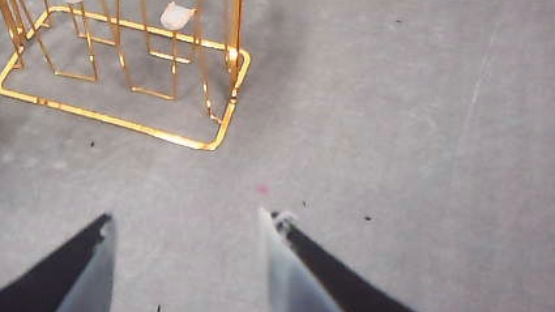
Operator: Project the fingertip-to-rack at [213, 145] vector onto the approach axis: how long is it?
Robot: 0.366 metres
Operator: Which direction, left or right, aligns the end effector with the rack at [213, 145]?
Robot: right
